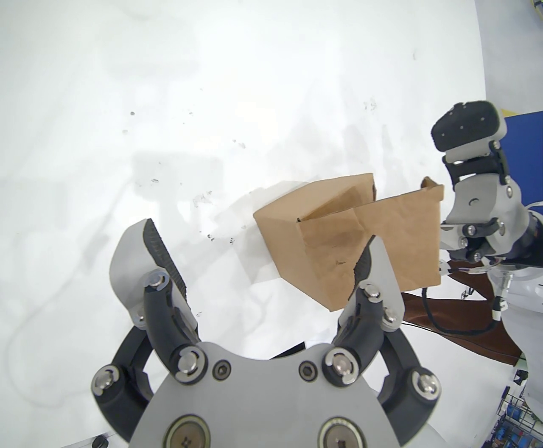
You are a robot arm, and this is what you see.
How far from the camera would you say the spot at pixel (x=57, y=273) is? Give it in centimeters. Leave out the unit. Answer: 14.3
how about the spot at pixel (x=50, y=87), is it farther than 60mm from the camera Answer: Yes.
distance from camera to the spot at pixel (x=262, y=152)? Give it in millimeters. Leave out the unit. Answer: 201
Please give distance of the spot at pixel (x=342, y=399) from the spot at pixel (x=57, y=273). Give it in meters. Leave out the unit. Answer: 0.198
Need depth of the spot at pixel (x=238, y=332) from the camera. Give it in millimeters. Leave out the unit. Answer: 215
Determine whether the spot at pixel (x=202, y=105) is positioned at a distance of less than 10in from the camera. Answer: Yes.
